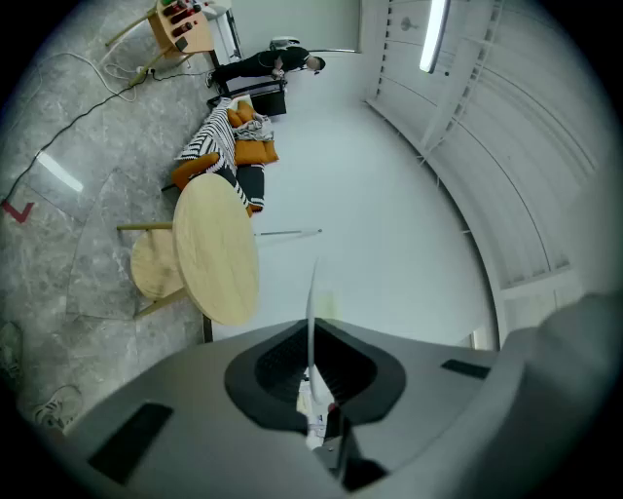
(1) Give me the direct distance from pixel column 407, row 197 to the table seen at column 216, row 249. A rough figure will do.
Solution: About 1.7 m.
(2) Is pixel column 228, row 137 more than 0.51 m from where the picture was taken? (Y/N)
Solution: Y
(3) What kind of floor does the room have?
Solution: A grey, mottled floor.
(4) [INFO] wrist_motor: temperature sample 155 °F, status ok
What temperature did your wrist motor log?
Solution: My wrist motor logged a temperature of 155 °F.
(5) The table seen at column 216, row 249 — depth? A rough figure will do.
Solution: The table seen at column 216, row 249 sits about 0.4 m away.
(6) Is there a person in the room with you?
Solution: Yes, there is a person in dark clothes near the sofa.
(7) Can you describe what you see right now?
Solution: I see a sideways fisheye view of a large room with a round wooden table, a sofa with orange cushions and a striped throw, a person in dark clothes, and part of a grey gripper close to the camera.
